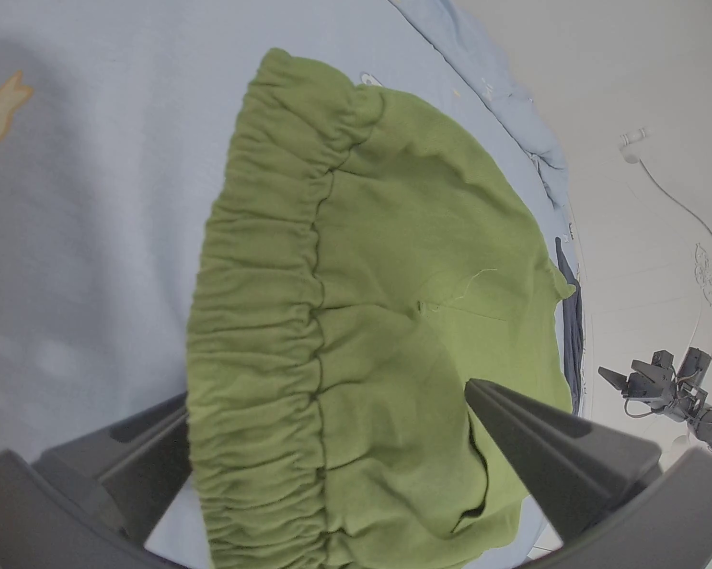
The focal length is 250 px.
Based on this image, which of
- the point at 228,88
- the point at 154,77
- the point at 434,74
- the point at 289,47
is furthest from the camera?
the point at 434,74

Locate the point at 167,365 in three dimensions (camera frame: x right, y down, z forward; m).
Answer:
(-0.059, 0.027, 0.065)

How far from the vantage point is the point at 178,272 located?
2.76 inches

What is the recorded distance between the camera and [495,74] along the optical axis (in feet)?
1.132

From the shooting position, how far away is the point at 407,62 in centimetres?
19.8

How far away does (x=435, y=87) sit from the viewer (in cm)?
22.6

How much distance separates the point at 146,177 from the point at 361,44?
0.206 m

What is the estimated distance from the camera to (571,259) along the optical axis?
0.759m

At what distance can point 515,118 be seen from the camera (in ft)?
1.375

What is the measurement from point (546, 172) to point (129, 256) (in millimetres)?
934

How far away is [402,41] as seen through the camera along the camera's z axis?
0.675 feet

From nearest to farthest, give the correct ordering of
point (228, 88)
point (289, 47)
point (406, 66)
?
point (228, 88) → point (289, 47) → point (406, 66)

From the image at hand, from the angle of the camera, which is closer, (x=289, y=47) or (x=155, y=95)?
(x=155, y=95)

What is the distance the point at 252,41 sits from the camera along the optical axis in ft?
0.302

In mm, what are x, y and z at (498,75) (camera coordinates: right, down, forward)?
(291, -408, 348)

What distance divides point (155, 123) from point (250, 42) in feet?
0.262

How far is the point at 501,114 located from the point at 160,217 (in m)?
0.590

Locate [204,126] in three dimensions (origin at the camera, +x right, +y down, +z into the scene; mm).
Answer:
(-61, -63, 78)

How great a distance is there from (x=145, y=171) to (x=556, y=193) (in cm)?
96.7

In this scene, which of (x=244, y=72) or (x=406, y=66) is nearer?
(x=244, y=72)

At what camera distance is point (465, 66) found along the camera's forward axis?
31.8 centimetres

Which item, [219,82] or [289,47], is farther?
[289,47]
